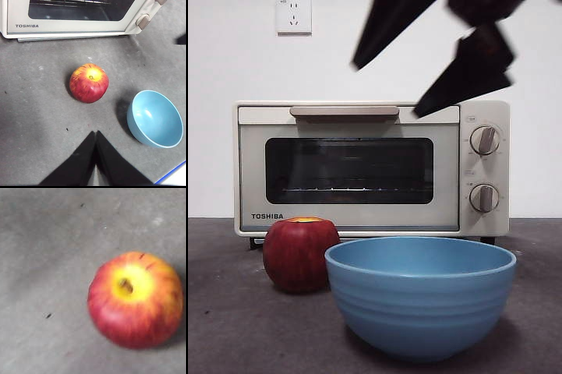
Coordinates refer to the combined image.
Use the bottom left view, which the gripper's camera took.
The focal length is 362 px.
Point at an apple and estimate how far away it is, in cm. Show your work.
Position in the image: (136, 299)
Edge pixels: (135, 251), (135, 348)
Span in pixels = 348 - 251 = 97 px
True span ≈ 7.2 cm
Distance from the camera = focal length × true span / span in pixels = 362 × 7.2 / 97 = 26.9 cm
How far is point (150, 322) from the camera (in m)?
0.25
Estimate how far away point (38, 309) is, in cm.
34.4
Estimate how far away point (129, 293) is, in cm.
26.3
